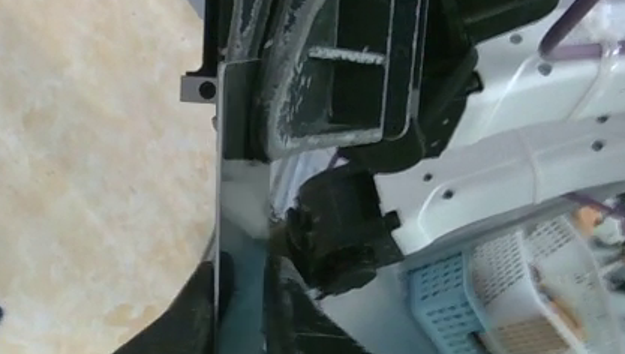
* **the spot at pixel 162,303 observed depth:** 46.5 centimeters
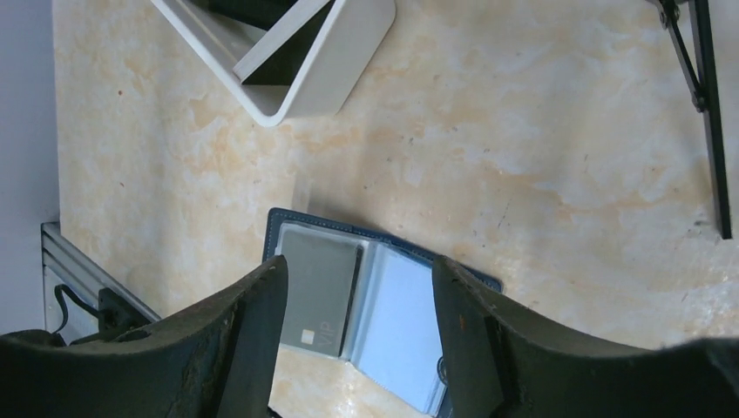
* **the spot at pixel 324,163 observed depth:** 27.0 centimeters
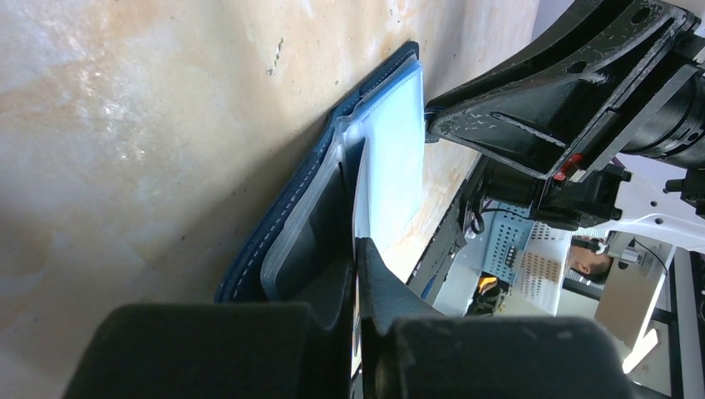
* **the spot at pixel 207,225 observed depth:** 9.9 centimeters
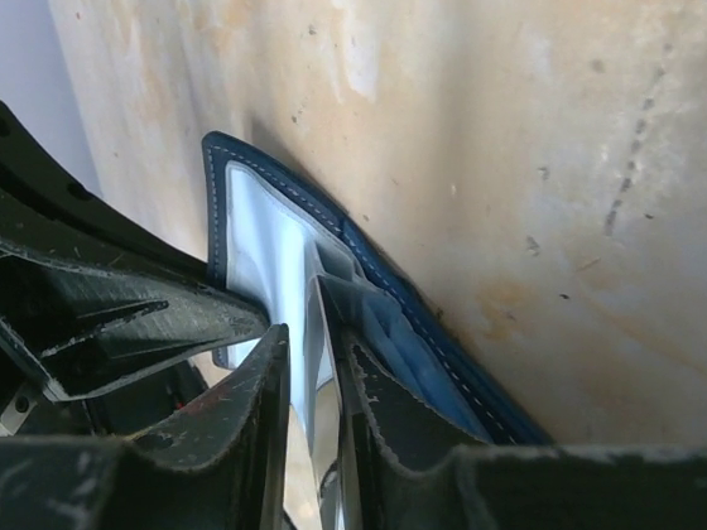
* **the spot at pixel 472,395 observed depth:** 10.6 centimeters
